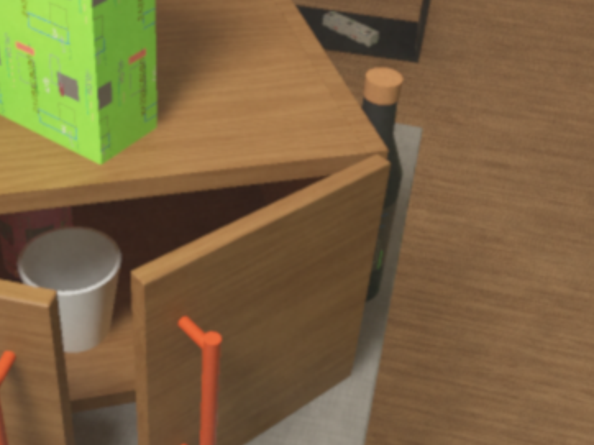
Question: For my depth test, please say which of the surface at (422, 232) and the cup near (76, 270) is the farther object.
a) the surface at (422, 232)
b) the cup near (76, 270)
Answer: a

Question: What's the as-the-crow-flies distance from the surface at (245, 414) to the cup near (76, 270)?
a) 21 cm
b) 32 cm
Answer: a

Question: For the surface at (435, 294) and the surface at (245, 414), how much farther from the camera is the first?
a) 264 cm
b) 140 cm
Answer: b

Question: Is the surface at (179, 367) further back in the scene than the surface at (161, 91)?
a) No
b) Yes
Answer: a

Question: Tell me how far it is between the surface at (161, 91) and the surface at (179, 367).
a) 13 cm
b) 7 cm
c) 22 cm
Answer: c

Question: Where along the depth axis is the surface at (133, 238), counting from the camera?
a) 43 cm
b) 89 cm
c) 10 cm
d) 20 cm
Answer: b

